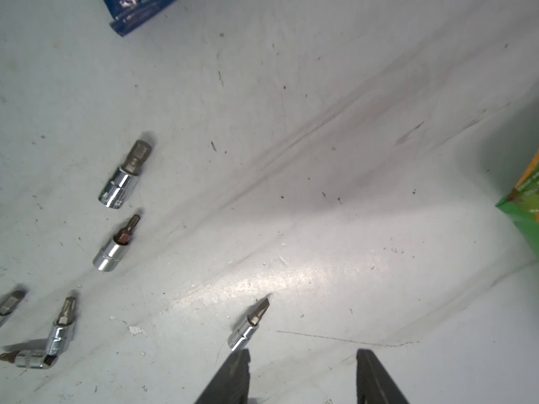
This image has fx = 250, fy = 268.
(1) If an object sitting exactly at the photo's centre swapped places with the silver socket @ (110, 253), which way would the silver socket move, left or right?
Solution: Right.
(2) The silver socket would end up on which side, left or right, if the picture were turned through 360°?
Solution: Left.
